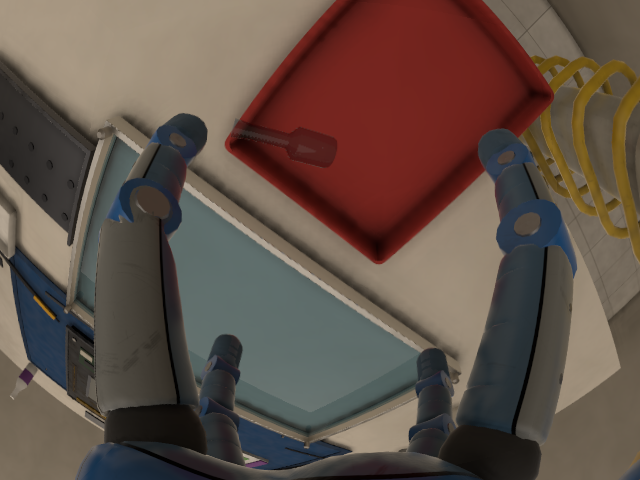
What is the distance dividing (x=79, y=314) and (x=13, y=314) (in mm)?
690

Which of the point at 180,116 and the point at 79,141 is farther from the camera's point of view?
the point at 79,141

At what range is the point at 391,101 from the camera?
363 millimetres

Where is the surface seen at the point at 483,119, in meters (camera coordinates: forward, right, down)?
(0.359, 0.228, -0.168)

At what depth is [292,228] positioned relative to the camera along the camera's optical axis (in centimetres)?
47.7

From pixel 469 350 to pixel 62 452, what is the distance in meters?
3.41

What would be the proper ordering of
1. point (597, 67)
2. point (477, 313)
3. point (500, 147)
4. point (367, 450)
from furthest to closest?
point (367, 450) > point (477, 313) > point (597, 67) > point (500, 147)

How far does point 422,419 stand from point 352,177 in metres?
0.35

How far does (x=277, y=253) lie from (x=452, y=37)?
1.295ft

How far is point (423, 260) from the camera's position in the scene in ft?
1.60

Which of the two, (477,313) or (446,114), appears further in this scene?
(477,313)

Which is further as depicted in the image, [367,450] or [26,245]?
[367,450]

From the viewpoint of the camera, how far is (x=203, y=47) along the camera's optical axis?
0.34m

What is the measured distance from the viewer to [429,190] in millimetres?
422

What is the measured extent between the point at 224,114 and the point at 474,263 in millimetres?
468

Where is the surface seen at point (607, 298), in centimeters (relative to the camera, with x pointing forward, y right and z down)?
(142.6, 201.0, 40.9)

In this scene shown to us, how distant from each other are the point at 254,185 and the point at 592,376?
3.942ft

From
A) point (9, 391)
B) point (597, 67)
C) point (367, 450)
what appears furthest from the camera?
point (9, 391)

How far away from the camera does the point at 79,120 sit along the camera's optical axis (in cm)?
39.7

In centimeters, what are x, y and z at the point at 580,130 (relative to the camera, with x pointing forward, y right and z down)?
(27.4, 33.7, -14.2)

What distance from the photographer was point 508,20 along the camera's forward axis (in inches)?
31.53

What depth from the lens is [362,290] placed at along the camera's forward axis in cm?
52.9

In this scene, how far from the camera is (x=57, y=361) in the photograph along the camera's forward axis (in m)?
0.88
